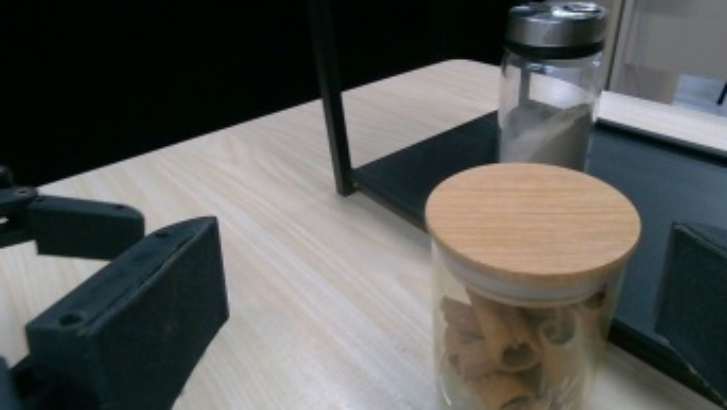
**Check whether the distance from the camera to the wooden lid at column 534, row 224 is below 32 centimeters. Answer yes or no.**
yes

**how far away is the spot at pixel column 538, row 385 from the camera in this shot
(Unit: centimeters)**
14.8

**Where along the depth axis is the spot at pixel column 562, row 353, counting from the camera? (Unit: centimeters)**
14.0

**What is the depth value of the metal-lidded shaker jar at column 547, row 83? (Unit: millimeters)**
245

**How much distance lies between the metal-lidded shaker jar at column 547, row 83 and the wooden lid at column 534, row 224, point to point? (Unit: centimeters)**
13.8

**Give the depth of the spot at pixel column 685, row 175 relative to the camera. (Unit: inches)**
11.3

